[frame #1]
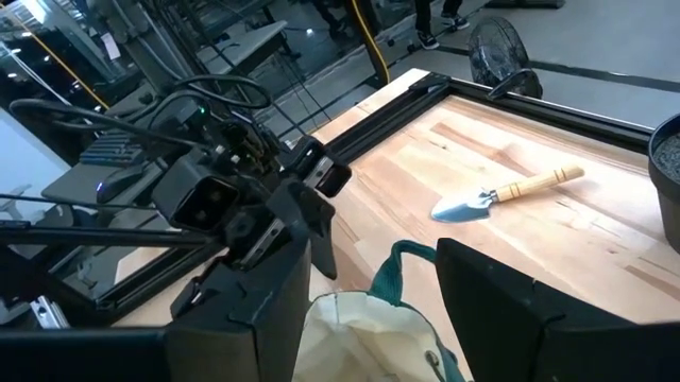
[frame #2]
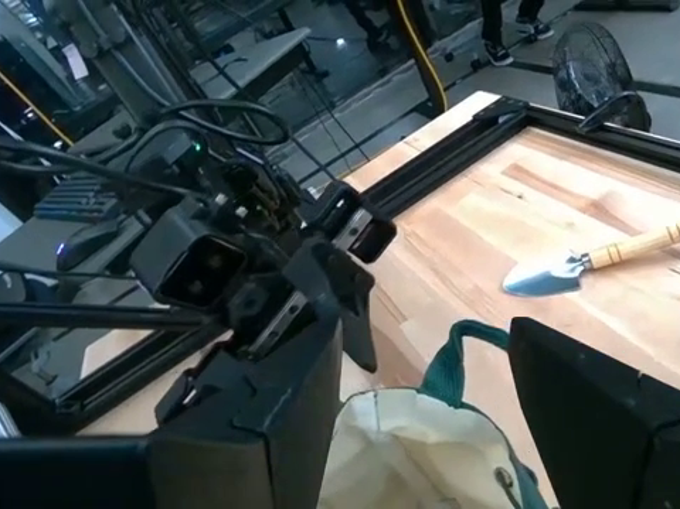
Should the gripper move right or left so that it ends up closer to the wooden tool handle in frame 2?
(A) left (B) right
B
